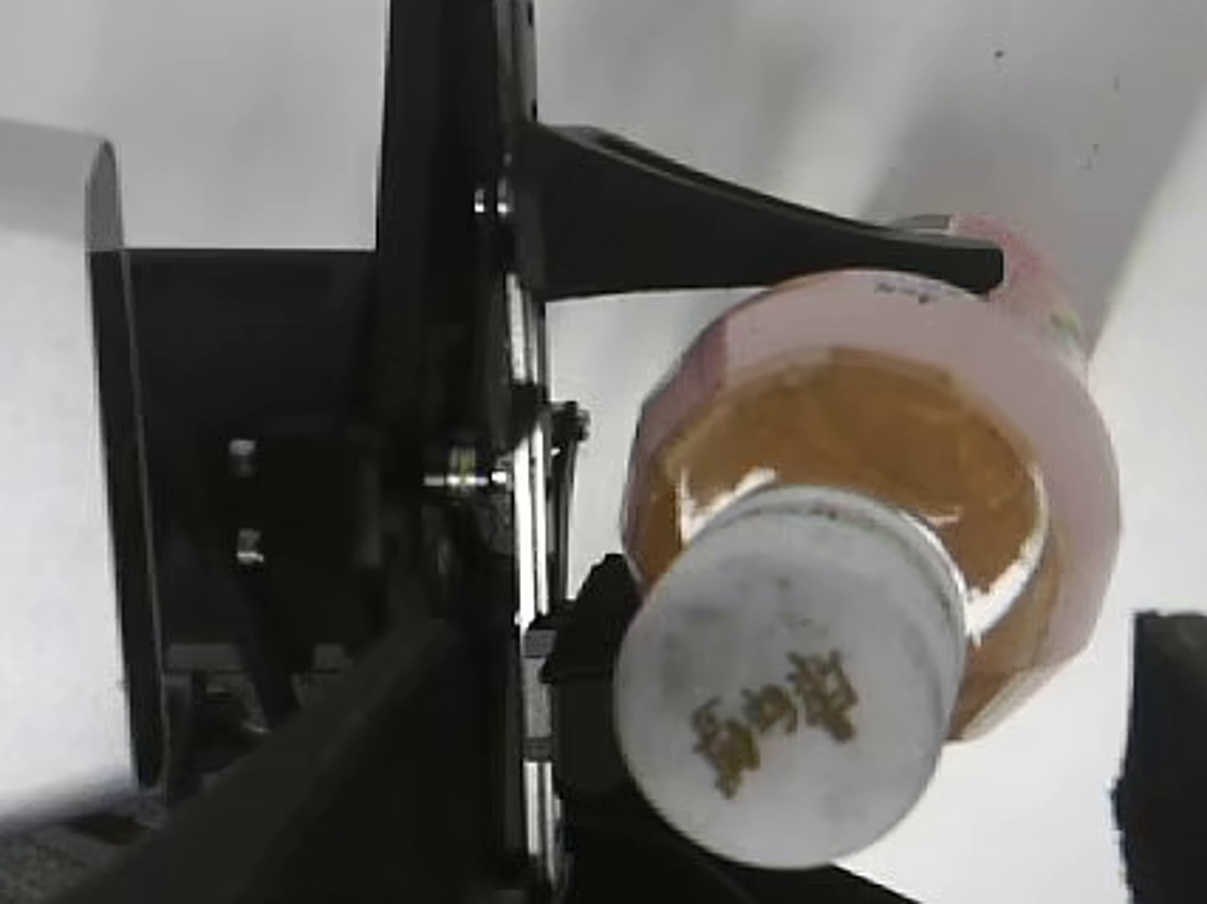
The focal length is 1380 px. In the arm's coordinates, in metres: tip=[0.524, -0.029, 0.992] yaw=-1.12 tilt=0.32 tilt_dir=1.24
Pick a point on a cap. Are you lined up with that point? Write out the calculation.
Cap: at (787, 676)
Going straight down, the gripper lands at: (798, 721)
Error right in the picture ~ 0.000 m
Error up in the picture ~ 0.008 m
Picture right, in the arm's axes = (cos(yaw), sin(yaw)) = (cos(-1.12), sin(-1.12)) = (0.436, -0.900)
Picture up, in the arm's axes = (-sin(yaw), cos(yaw)) = (0.900, 0.436)
Move = error right * picture right + error up * picture up = 0.000 * (0.436, -0.900) + 0.008 * (0.900, 0.436) = (0.007, 0.003) m
Goal = tip + move = (0.524, -0.029) + (0.007, 0.003) = (0.531, -0.026) m
Distance to move = sqrt(0.007**2 + 0.003**2) = 0.008 m
Lined up (within 0.02 m)? 0.008 < 0.02, so yes
